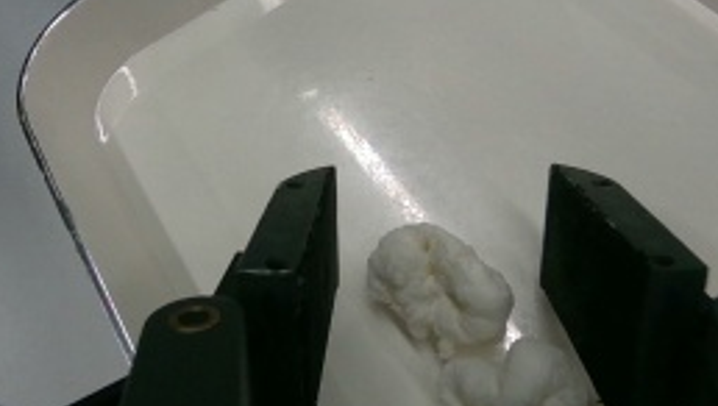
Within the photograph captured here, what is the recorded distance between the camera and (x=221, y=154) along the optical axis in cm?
13.9

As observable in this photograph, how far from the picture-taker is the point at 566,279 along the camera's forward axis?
0.086 metres

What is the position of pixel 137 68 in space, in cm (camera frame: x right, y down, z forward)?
(-5.6, -3.5, 15.6)

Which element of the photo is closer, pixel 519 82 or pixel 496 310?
pixel 496 310

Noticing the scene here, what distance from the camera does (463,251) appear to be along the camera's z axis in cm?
10.5

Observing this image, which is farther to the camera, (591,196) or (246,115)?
(246,115)

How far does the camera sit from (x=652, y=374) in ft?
0.221

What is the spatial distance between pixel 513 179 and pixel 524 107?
1.8 centimetres

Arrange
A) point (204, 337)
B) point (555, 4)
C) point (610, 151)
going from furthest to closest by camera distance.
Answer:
point (555, 4) > point (610, 151) > point (204, 337)

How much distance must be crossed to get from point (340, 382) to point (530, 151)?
6.0 centimetres

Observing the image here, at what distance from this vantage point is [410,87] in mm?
138

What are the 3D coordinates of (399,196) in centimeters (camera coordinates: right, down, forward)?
(0.9, -0.2, 12.6)

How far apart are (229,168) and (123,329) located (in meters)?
0.043

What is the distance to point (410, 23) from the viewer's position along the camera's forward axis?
14.7cm

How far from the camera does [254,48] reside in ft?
0.499

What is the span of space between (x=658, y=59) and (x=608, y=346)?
0.272ft

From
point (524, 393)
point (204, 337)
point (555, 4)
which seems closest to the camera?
point (204, 337)

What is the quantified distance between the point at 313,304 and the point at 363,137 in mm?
63

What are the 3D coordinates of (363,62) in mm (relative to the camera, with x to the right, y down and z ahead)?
(1, -34, 144)

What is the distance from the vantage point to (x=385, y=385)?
0.109 metres

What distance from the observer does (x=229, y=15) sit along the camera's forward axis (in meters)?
0.159

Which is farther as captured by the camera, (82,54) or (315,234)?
(82,54)

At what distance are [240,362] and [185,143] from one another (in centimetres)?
9.2
